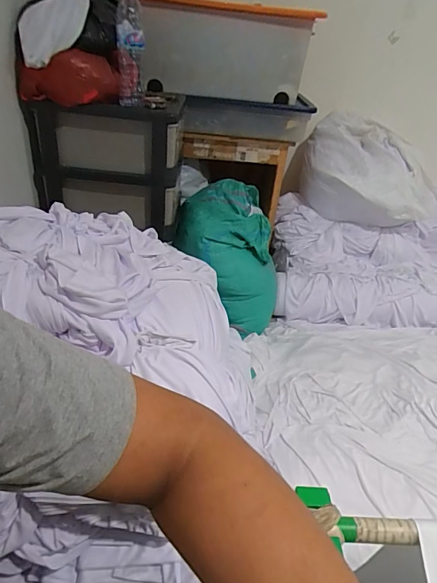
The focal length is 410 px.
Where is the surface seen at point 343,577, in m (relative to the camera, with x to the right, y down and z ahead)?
(0.080, 0.184, 0.261)

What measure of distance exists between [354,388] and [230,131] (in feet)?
3.752

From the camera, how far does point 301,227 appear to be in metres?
2.014

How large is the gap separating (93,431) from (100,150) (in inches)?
50.95

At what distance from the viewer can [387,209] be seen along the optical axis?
71.04 inches

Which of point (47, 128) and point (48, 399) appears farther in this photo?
point (47, 128)

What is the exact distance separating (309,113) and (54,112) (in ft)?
3.190

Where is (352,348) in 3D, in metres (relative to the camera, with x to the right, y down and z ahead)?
(0.550, 0.234, 1.662)

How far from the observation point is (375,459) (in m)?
1.259

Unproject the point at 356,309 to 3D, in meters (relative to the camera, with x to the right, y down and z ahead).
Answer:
(0.621, 0.079, 1.824)

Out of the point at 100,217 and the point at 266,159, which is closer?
the point at 100,217

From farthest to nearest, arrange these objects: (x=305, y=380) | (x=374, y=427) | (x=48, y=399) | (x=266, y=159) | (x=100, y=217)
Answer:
(x=266, y=159) → (x=305, y=380) → (x=374, y=427) → (x=100, y=217) → (x=48, y=399)

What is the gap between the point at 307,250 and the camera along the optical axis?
6.437ft

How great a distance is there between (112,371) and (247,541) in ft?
0.505

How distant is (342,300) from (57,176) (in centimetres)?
126.8

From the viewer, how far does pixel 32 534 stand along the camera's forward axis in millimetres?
823

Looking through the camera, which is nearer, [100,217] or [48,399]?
[48,399]

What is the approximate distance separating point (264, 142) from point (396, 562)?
1546mm

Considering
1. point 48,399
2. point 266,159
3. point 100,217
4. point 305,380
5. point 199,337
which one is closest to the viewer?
point 48,399

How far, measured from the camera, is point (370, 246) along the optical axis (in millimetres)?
2001

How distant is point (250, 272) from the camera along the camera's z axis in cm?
160.7

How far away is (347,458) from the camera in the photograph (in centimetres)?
126.2

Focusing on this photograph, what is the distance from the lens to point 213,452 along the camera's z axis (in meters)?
0.312
